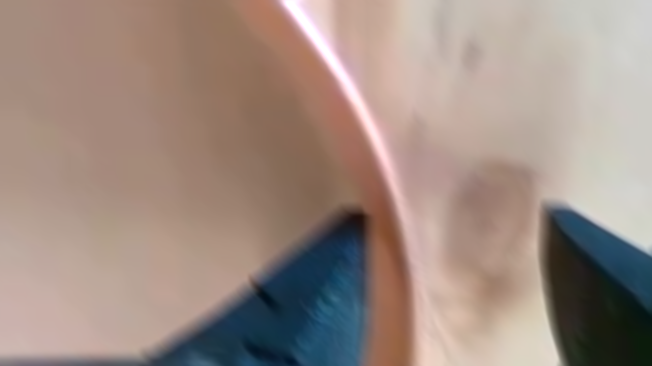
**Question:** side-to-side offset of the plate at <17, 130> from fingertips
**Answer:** left: 8.1 centimeters

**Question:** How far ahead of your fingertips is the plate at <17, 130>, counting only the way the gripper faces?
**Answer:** roughly 0.8 centimeters

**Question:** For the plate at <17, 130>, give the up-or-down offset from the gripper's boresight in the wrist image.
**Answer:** up: 1.7 centimeters

